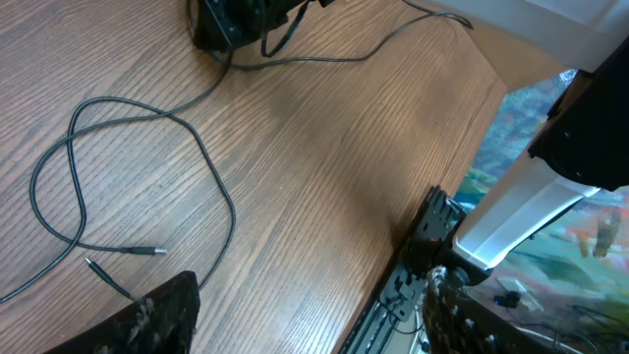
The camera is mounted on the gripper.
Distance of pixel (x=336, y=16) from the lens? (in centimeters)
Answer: 58.7cm
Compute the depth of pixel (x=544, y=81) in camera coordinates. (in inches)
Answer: 30.1in
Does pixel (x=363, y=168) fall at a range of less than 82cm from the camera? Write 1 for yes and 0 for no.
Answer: 1
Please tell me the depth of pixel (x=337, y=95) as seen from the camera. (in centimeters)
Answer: 55.6cm
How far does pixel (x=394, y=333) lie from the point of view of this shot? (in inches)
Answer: 20.3in
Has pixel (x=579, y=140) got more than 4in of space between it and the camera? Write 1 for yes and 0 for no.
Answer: 1
